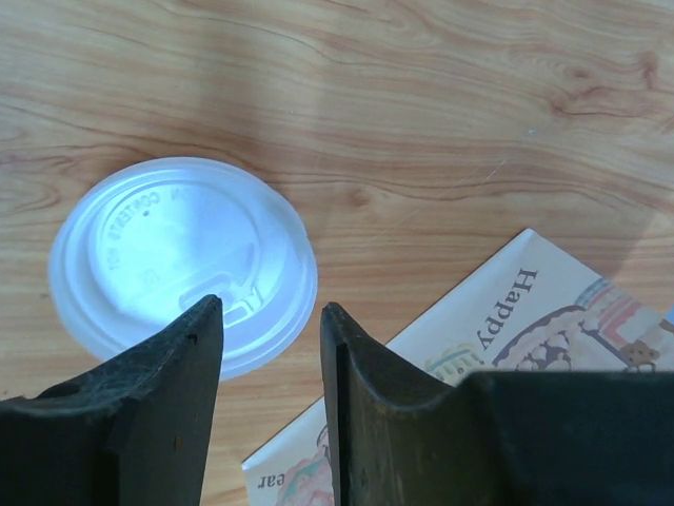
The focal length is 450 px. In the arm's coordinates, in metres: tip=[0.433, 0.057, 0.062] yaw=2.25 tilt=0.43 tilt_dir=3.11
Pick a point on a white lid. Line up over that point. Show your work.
White lid: at (182, 232)
Spot straight below the gripper: (251, 259)
Error right in the image ≈ -0.024 m
Error up in the image ≈ 0.014 m
Image right, in the arm's axes = (cos(yaw), sin(yaw)) = (cos(2.25), sin(2.25)) = (-0.628, 0.778)
Image up, in the arm's axes = (-sin(yaw), cos(yaw)) = (-0.778, -0.628)
Move = error right * image right + error up * image up = -0.024 * (-0.628, 0.778) + 0.014 * (-0.778, -0.628) = (0.004, -0.027) m
Goal = tip + move = (0.433, 0.057) + (0.004, -0.027) = (0.437, 0.030) m
Distance to move = sqrt(0.004^2 + (-0.027)^2) = 0.027 m
Lined up to begin with (within 0.02 m)? 0.027 >= 0.02, so no
